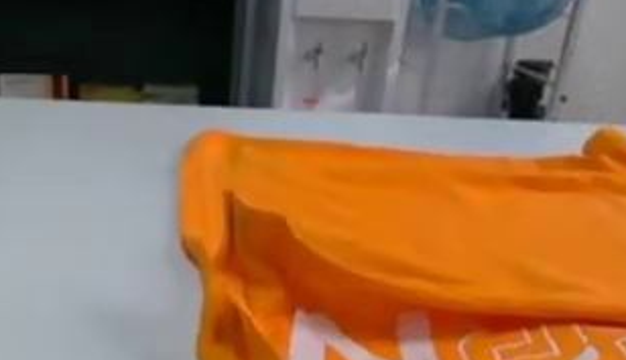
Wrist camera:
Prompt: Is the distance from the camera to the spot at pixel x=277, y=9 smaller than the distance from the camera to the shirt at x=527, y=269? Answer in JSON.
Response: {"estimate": false}

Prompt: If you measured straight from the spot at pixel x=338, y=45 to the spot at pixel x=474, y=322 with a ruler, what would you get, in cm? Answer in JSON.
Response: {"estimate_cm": 130.4}

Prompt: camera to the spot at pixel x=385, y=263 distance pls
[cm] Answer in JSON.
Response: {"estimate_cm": 34.9}

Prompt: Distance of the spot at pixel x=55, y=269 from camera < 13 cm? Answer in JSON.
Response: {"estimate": false}

